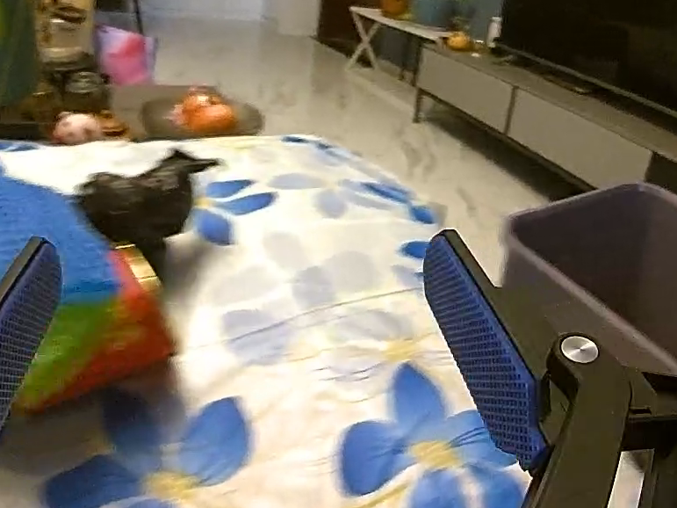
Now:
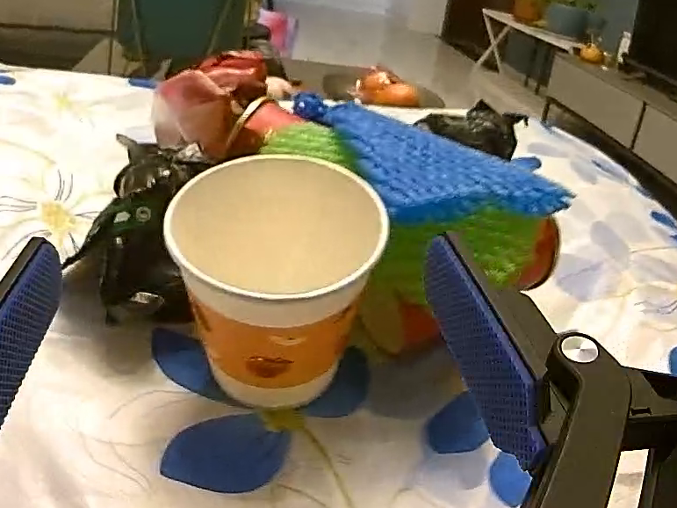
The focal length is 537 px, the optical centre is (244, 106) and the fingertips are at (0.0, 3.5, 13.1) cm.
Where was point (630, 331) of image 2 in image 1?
[301, 402]
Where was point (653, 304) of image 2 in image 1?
[342, 370]
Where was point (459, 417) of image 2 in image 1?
[87, 479]
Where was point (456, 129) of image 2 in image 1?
[108, 192]
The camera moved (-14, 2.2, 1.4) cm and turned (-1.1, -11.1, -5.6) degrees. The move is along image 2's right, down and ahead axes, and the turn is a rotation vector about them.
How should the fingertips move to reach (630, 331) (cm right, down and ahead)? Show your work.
Match in image 1: (301, 402)
Lens distortion: too large to triangulate
Estimated depth: about 19.9 cm
Right of the camera: about 19.3 cm
Down from the camera: about 11.3 cm
From the fingertips = (right, down, depth) - fingertips = (19.3, 11.3, 19.9) - (0.0, 3.5, 13.1) = (19.3, 7.8, 6.8) cm
Is that point where the fingertips would close? no
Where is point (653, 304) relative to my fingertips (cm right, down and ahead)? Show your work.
Match in image 1: (342, 370)
Lens distortion: too large to triangulate
Estimated depth: about 21.1 cm
Right of the camera: about 22.0 cm
Down from the camera: about 10.7 cm
From the fingertips = (right, down, depth) - fingertips = (22.0, 10.7, 21.1) - (0.0, 3.5, 13.1) = (22.0, 7.2, 8.0) cm
Is that point where the fingertips would close? no
